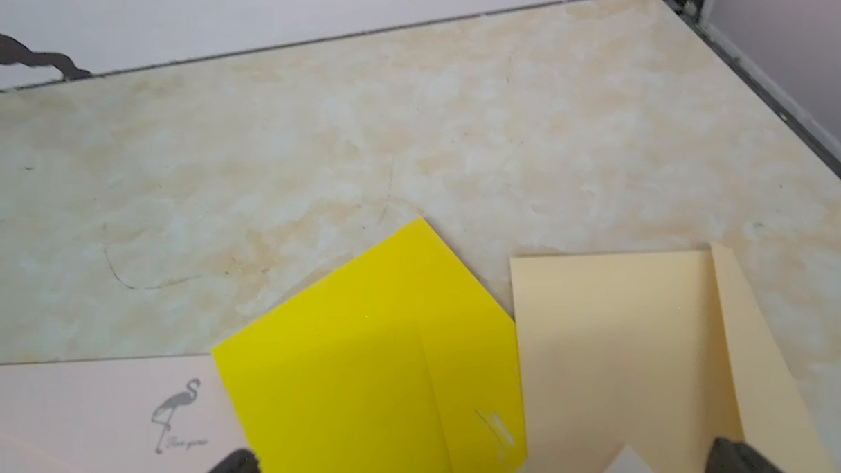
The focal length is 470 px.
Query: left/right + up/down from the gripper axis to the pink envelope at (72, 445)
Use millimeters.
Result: 171 mm left; 79 mm down
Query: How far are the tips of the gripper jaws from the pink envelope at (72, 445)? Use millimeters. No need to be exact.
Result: about 200 mm
